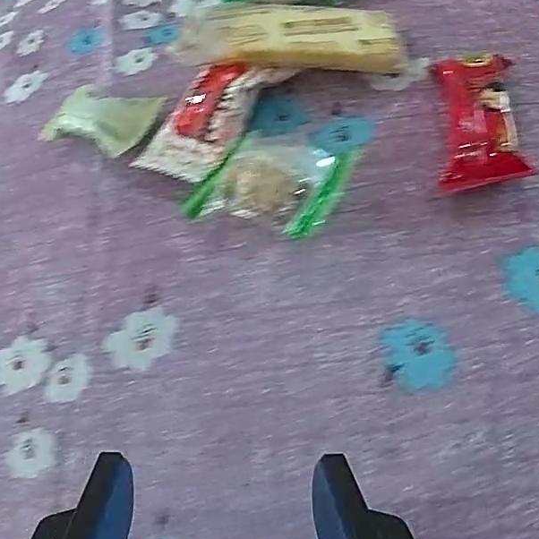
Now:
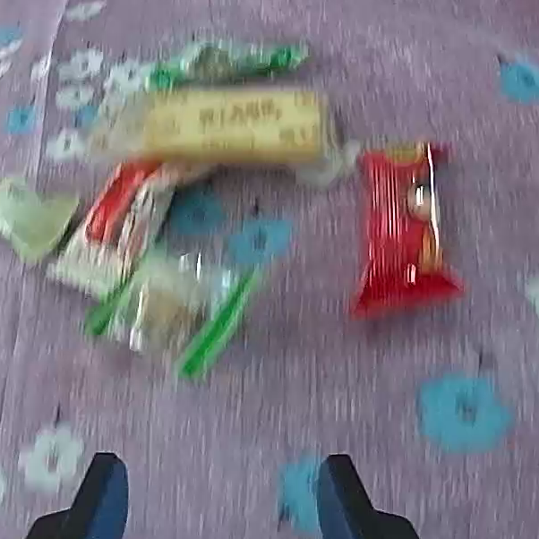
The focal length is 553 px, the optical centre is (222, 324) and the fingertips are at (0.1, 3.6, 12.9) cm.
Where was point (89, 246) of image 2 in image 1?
[177, 139]
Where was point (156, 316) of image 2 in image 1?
[261, 189]
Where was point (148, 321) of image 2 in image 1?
[253, 193]
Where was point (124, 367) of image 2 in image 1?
[218, 248]
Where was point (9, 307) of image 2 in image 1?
[87, 204]
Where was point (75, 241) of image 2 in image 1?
[161, 135]
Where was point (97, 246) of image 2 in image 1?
[185, 139]
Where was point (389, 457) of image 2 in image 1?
[485, 314]
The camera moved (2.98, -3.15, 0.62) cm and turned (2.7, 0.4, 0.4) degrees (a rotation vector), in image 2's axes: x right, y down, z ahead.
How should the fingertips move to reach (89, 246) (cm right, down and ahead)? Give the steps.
In image 1: (177, 139)
Lens distortion: small
Without the rotation = (177, 139) rotated by (-2.7, -0.4, -0.4) degrees = (173, 168)
Shift in x = 173 - 89 = 84 px
Pixels from centre = 173 - 222 = -49 px
Depth = (focal length × move right - pixels from centre × move ahead) / shift = (553 × 2.98 - (-49) × 0.62) / 84 = (1647.94 - (-30.38)) / 84 = 1678.32 / 84 = 20.0 cm
Right of the camera = (x - centre x) × depth / focal length = (89 - 222) × 20.0 / 553 = -4.8 cm
Down from the camera = (y - centre y) × depth / focal length = (246 - 324) × 20.0 / 553 = -2.8 cm
From the fingertips = (right, down, depth) - fingertips = (-4.8, -2.8, 20.0) - (0.1, 3.6, 12.9) = (-4.9, -6.4, 7.1) cm
Would the fingertips close on that exact spot? no
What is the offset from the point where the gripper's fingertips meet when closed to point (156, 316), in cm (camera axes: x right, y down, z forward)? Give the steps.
In image 1: (261, 189)
Lens distortion: small
Without the rotation = (261, 189) rotated by (-2.7, -0.4, -0.4) degrees = (256, 216)
Shift in x = 256 - 156 = 100 px
Pixels from centre = 256 - 222 = 34 px
Depth = (focal length × move right - pixels from centre × move ahead) / shift = (553 × 2.98 - 34 × 0.62) / 100 = (1647.94 - 21.08) / 100 = 1626.86 / 100 = 16.3 cm
Right of the camera = (x - centre x) × depth / focal length = (156 - 222) × 16.3 / 553 = -1.9 cm
Down from the camera = (y - centre y) × depth / focal length = (316 - 324) × 16.3 / 553 = -0.2 cm
From the fingertips = (right, down, depth) - fingertips = (-1.9, -0.2, 16.3) - (0.1, 3.6, 12.9) = (-2.0, -3.8, 3.4) cm
Would the fingertips close on that exact spot? no
